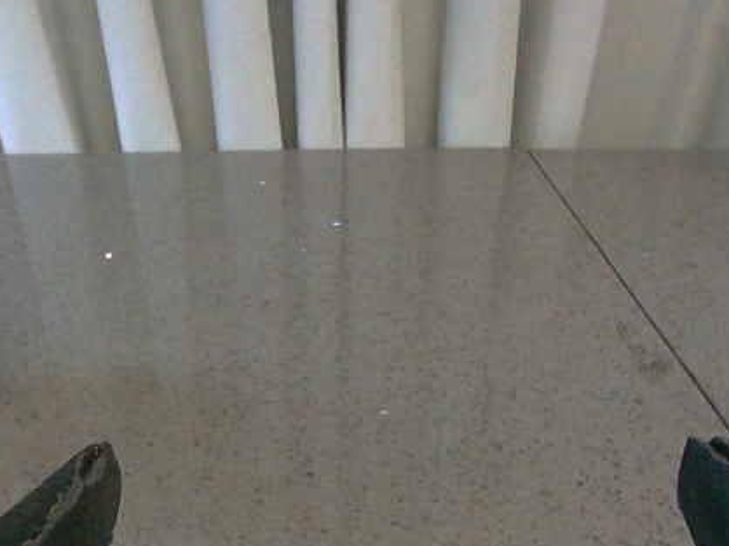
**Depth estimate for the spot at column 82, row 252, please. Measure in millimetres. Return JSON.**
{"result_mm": 516}

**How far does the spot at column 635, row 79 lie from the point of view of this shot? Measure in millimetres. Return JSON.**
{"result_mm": 721}

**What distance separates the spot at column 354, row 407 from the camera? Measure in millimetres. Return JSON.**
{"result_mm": 359}

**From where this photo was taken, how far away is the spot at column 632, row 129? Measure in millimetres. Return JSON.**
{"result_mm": 747}

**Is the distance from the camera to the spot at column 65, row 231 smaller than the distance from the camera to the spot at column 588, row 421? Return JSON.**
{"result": false}

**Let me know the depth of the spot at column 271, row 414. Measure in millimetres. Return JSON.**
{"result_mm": 354}

